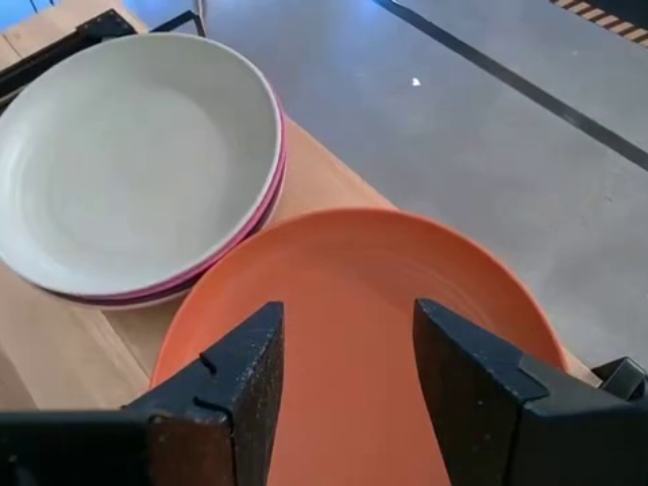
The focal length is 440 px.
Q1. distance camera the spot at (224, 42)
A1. 75.4 in

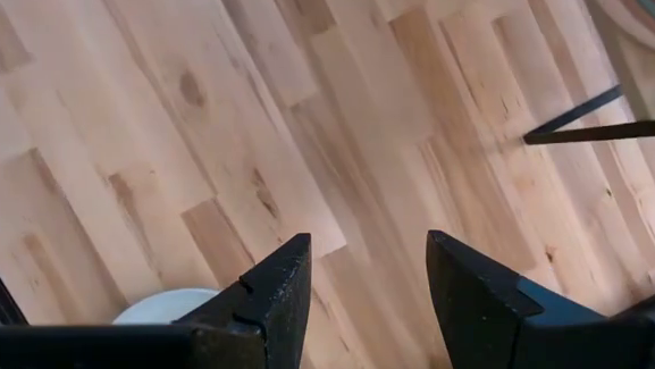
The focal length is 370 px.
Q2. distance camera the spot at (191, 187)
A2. 14.2 in

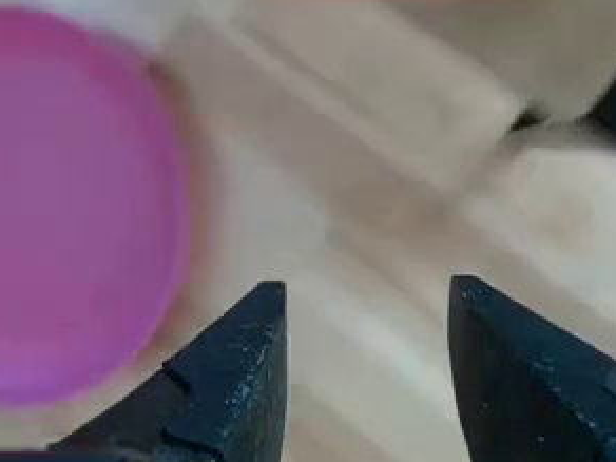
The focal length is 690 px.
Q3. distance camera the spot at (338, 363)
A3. 13.2 in

